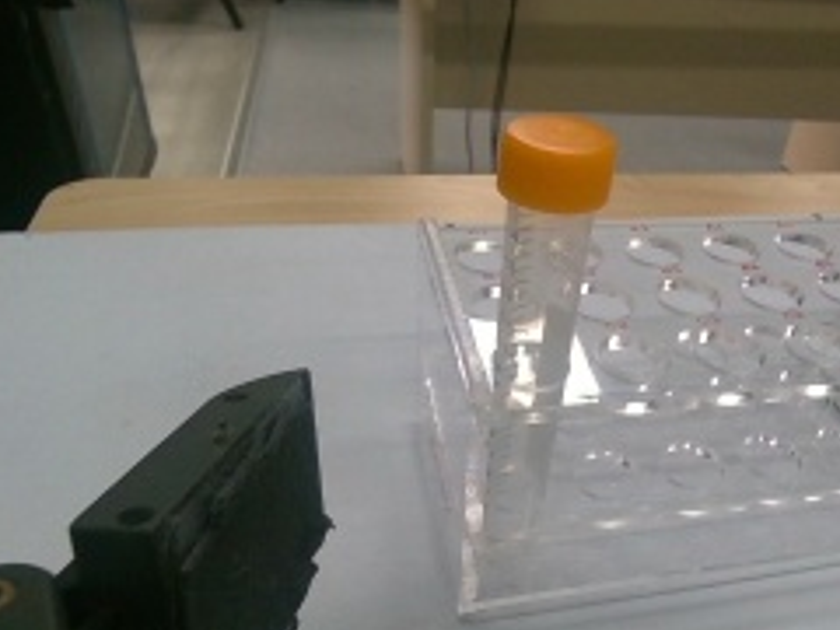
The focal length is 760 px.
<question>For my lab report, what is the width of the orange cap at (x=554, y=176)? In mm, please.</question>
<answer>20 millimeters</answer>
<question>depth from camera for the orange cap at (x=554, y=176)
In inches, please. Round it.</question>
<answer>5 inches</answer>
